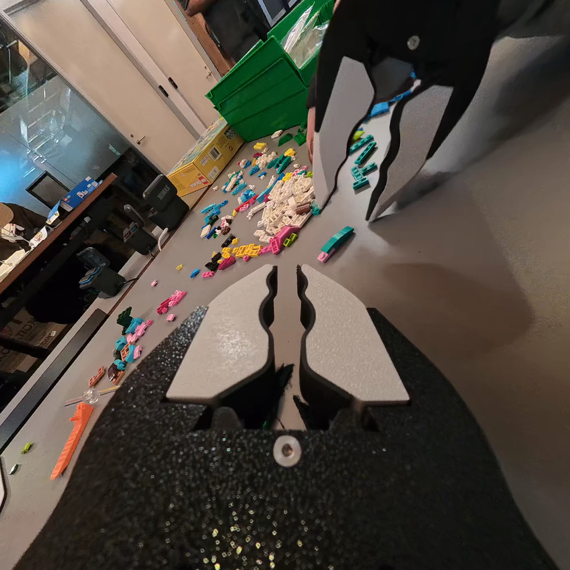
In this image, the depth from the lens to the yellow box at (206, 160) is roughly 564 millimetres.
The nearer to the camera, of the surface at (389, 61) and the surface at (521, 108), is the surface at (389, 61).
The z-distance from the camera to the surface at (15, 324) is 2802 millimetres.
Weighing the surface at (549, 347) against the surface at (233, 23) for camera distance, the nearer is the surface at (549, 347).
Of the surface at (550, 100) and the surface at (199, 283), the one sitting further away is the surface at (199, 283).
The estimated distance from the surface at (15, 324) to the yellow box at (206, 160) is 3796 millimetres.
